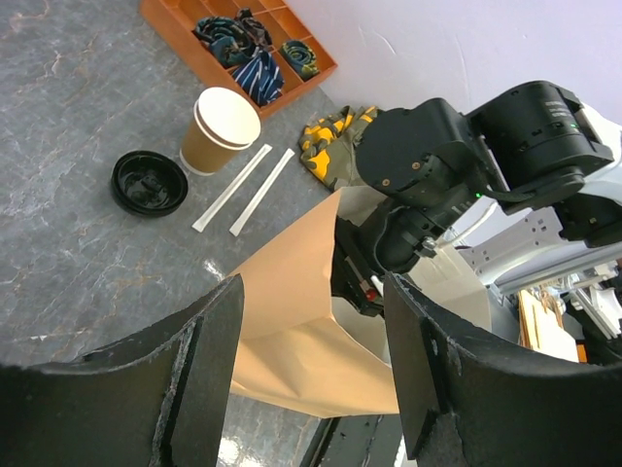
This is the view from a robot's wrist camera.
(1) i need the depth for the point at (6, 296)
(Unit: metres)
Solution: 0.361
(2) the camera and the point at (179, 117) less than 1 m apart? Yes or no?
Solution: yes
